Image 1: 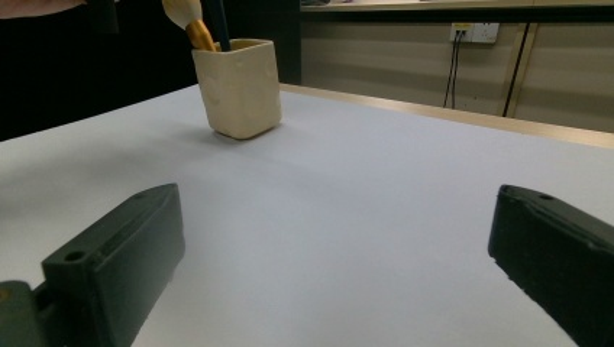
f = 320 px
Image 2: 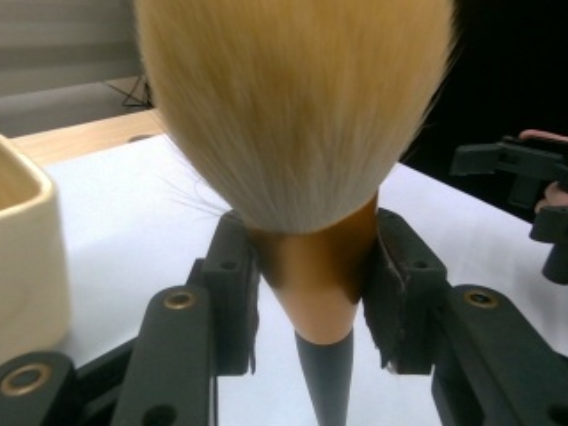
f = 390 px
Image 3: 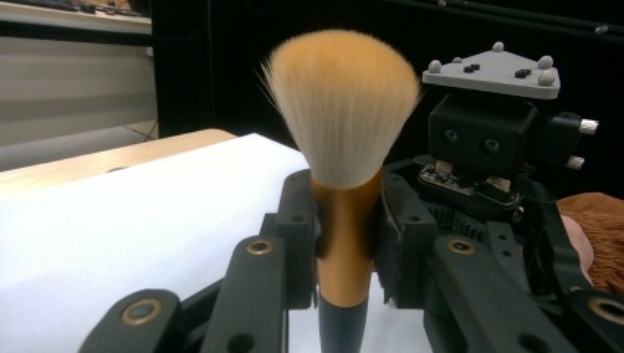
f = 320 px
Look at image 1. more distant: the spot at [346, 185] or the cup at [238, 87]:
the cup at [238, 87]
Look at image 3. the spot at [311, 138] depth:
3 inches
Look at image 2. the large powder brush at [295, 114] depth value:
2 inches
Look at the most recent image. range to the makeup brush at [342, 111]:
3 inches
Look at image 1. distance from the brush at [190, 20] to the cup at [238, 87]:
4 inches
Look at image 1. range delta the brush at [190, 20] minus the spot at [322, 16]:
-36 inches
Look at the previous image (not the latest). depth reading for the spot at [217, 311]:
3 inches
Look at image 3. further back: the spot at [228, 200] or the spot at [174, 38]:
the spot at [174, 38]
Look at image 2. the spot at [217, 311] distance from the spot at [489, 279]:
15 inches
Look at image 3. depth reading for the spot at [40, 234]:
11 inches
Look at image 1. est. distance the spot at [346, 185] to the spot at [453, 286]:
5 inches
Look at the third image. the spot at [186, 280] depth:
11 inches
